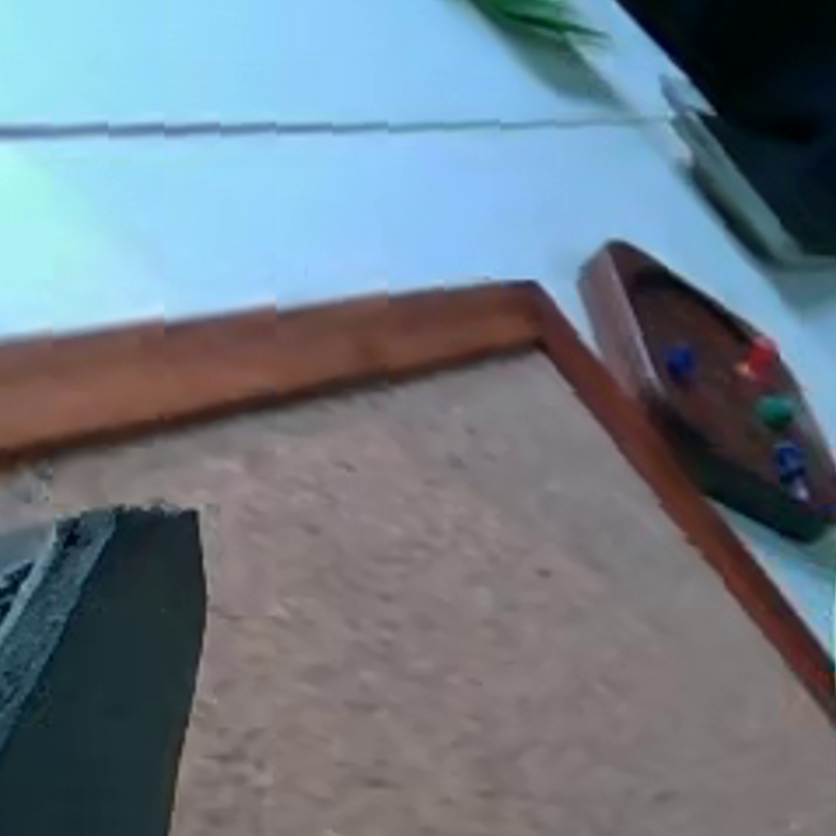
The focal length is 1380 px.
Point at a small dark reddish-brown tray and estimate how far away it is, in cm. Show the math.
Pixel: (725, 386)
Edges: (609, 246), (827, 537)
Apparent size = √((827 − 609)² + (537 − 246)²) = 364 px
True size ≈ 10.9 cm
Distance from the camera = focal length × true size / apparent size = 1380 × 10.9 / 364 = 41.3 cm
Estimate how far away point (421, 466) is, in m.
0.265
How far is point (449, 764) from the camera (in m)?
0.215
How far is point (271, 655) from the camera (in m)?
0.202
